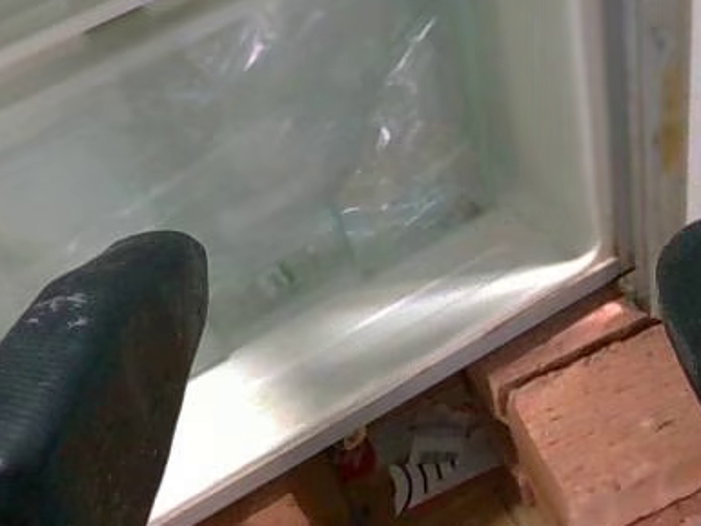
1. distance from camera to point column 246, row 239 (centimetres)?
47.8
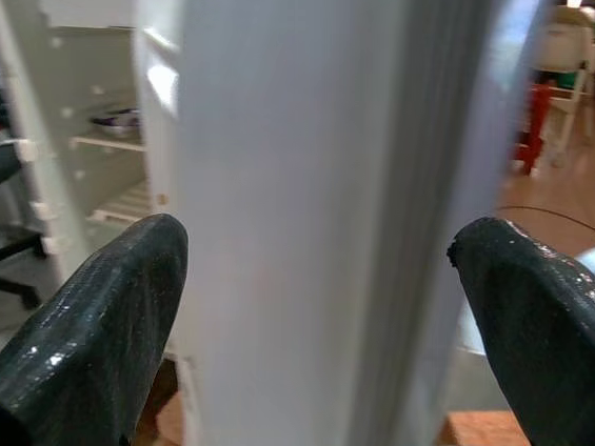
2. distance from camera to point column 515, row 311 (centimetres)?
7.8
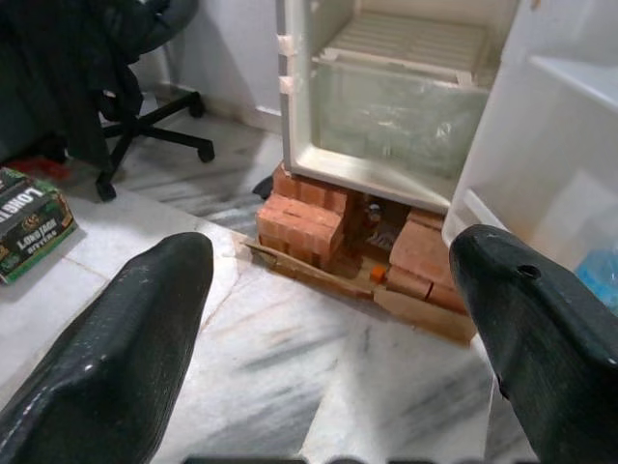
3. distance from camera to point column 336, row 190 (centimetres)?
93.0
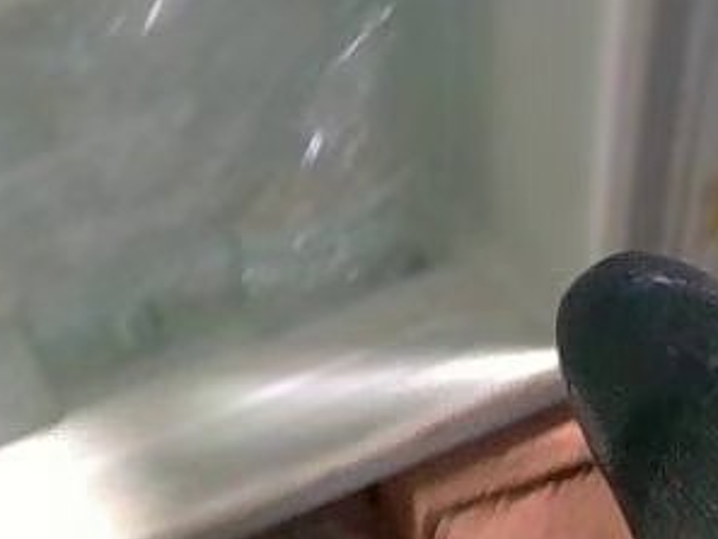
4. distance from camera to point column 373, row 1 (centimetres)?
42.1
